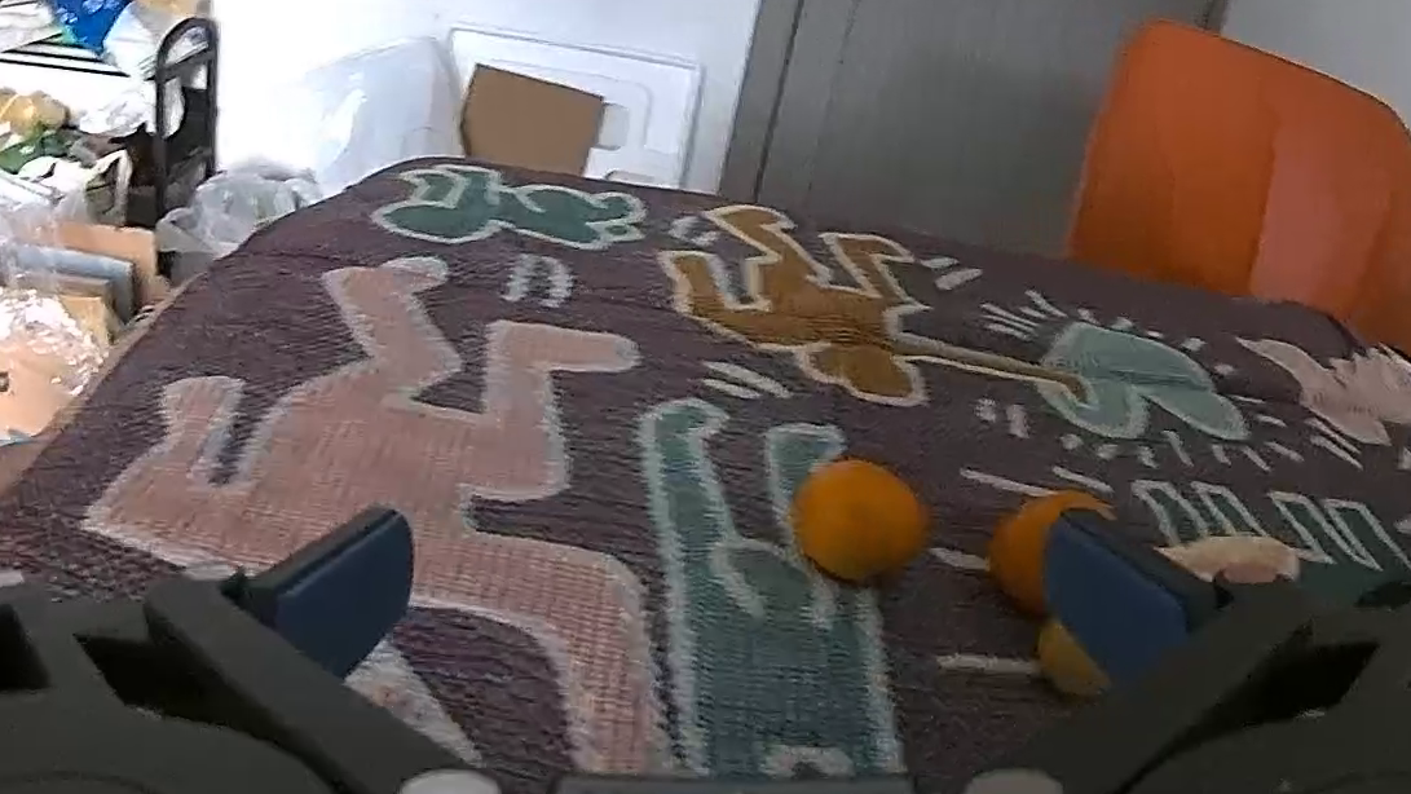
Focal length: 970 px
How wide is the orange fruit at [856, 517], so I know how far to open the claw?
3.5 centimetres
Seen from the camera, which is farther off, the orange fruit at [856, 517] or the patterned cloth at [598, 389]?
the patterned cloth
